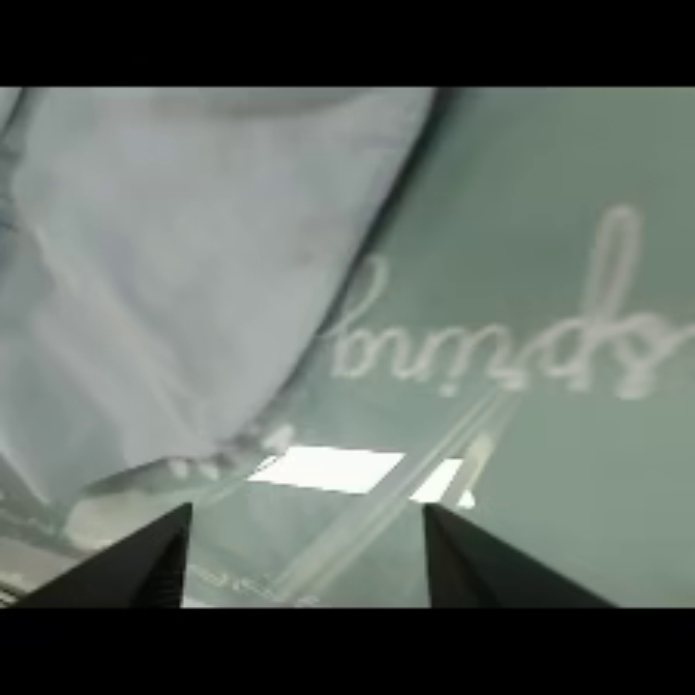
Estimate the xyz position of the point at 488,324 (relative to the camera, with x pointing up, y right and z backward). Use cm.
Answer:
(1.6, 4.9, -18.7)

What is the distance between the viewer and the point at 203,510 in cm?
31.1

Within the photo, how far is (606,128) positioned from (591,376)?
0.059 m

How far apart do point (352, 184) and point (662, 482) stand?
4.35 inches

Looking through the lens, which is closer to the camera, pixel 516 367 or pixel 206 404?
pixel 516 367

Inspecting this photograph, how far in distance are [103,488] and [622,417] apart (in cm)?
25.8

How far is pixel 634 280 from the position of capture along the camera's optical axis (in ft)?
0.526

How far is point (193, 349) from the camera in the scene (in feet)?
0.866

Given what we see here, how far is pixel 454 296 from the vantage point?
189 mm

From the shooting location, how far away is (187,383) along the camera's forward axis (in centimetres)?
27.6

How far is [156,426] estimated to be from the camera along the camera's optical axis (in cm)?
30.2

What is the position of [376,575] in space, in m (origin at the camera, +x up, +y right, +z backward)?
(-0.069, 0.028, -0.261)

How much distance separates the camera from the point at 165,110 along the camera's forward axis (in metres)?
0.221

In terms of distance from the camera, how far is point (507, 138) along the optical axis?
0.163 m

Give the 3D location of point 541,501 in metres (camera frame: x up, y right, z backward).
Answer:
(-0.033, 0.068, -0.203)

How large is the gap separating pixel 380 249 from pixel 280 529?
0.433ft

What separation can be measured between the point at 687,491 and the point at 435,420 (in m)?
0.068

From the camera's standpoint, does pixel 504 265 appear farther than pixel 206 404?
No

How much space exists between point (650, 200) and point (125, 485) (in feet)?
0.865

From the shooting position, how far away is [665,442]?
173 mm

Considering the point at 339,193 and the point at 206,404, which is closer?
the point at 339,193
